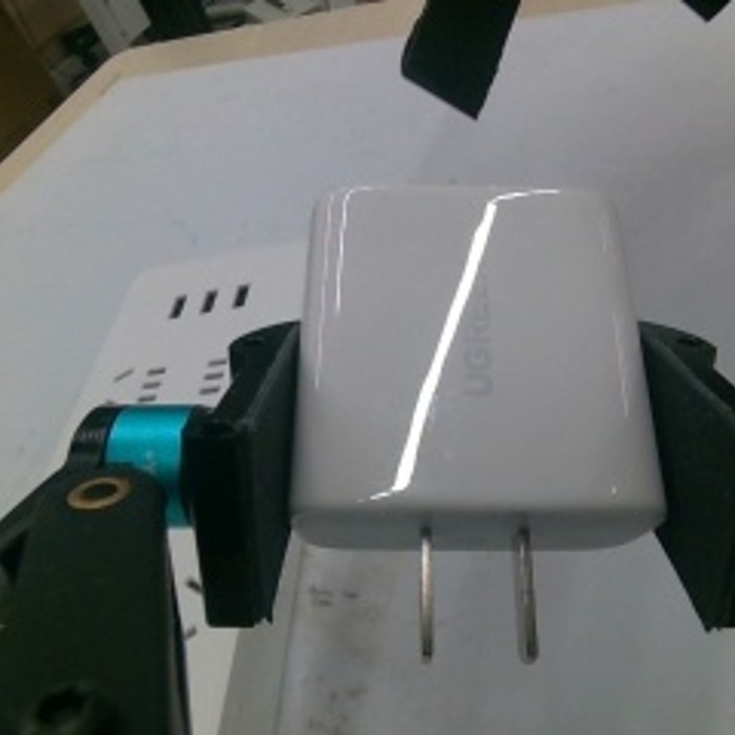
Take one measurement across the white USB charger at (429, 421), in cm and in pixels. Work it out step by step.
True span ≈ 4.2 cm
Edge pixels: (297, 417), (649, 428)
Apparent span = √((649 − 297)² + (428 − 417)²) = 352 px
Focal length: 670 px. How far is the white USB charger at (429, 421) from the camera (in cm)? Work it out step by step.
Distance from the camera = focal length × true span ÷ apparent span = 670 × 4.2 ÷ 352 = 8.0 cm
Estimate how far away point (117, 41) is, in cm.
267.2
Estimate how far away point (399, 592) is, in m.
0.195
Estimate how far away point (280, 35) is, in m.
0.592
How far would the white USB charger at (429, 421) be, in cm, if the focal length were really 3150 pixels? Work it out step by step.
Distance from the camera = focal length × true span ÷ apparent span = 3150 × 4.2 ÷ 352 = 37.6 cm
